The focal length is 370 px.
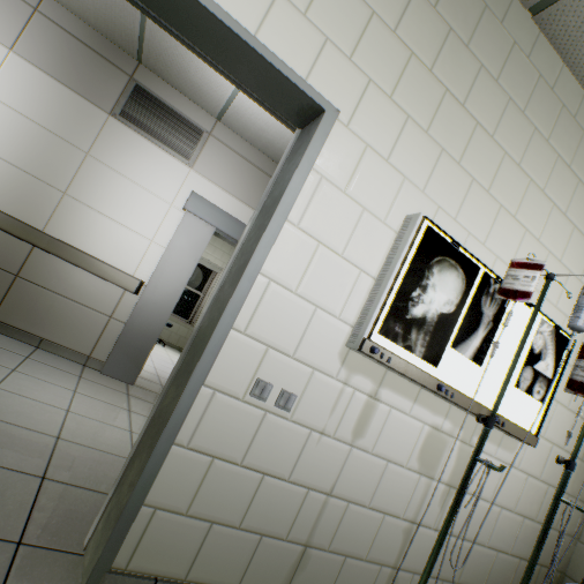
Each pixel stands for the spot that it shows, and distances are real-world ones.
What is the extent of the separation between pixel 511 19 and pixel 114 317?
419 cm

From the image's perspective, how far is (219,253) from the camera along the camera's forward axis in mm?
9706

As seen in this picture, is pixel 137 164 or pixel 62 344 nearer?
pixel 62 344

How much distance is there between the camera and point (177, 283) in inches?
172

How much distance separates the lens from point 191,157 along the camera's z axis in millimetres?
4452

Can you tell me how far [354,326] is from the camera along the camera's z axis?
172cm

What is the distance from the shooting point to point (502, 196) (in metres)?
2.10

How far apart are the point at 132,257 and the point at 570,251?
402cm

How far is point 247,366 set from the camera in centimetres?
150

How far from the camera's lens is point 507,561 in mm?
2306

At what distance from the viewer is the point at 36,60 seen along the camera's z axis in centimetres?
376

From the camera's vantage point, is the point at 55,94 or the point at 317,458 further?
the point at 55,94

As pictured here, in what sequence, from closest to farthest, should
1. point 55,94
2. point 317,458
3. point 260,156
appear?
point 317,458 < point 55,94 < point 260,156

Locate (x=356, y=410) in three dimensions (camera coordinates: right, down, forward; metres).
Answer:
(0.30, 0.57, 1.75)

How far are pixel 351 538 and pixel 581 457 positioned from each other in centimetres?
187

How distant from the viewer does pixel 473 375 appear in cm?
194

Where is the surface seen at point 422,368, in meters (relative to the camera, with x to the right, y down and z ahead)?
(0.62, 0.37, 1.78)

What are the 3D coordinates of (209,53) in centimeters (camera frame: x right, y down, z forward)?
(-35, -100, 159)

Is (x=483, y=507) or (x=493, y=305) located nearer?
(x=493, y=305)

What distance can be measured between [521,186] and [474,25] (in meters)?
0.85

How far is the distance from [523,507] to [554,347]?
104cm

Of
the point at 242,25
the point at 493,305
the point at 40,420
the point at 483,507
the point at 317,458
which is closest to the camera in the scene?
the point at 242,25

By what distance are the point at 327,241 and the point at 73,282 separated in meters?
3.47
